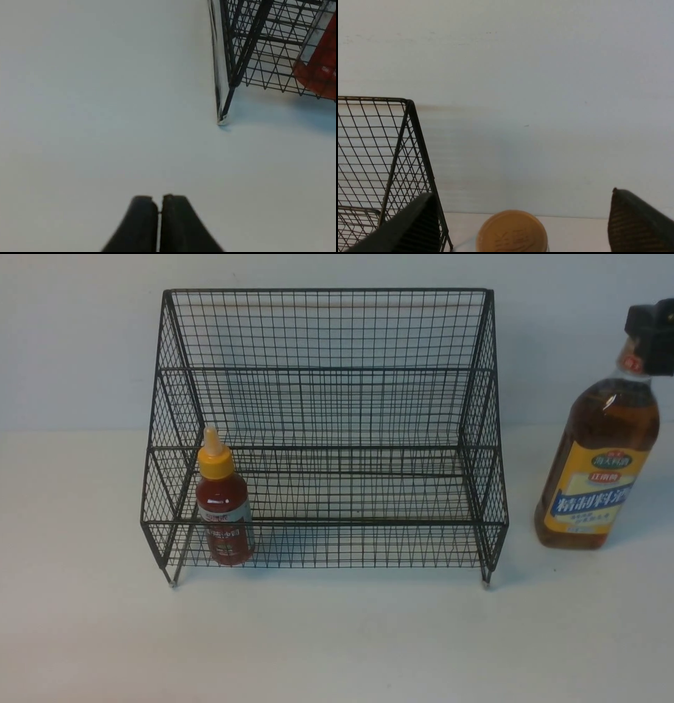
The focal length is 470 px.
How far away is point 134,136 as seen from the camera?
329 mm

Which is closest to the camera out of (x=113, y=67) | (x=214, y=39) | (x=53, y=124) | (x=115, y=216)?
(x=115, y=216)

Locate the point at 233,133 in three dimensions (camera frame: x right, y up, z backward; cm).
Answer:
(4.9, -0.6, -35.3)

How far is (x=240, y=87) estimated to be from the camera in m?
0.399

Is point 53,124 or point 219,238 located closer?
point 219,238

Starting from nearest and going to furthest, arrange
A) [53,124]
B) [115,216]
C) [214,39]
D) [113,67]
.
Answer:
[115,216]
[53,124]
[113,67]
[214,39]

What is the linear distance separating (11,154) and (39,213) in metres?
0.049

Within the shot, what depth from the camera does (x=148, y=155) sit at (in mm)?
318

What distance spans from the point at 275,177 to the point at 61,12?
245 millimetres

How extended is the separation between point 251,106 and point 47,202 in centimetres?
18.7

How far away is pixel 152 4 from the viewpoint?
475 millimetres

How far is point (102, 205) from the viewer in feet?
0.922

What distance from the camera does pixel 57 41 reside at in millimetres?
394

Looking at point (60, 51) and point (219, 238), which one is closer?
point (219, 238)

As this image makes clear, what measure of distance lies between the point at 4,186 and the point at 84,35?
0.179 m

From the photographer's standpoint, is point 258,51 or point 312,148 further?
point 258,51

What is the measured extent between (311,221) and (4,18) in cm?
29.8

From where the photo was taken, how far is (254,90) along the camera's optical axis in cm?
40.1

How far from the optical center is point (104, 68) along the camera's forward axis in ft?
1.245

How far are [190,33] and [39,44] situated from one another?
144 millimetres

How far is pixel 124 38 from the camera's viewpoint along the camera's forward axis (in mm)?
418

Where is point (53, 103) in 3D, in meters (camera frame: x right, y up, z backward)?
(-0.083, 0.016, -0.336)

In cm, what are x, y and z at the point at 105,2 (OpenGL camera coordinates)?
(-6.2, 12.3, -45.9)
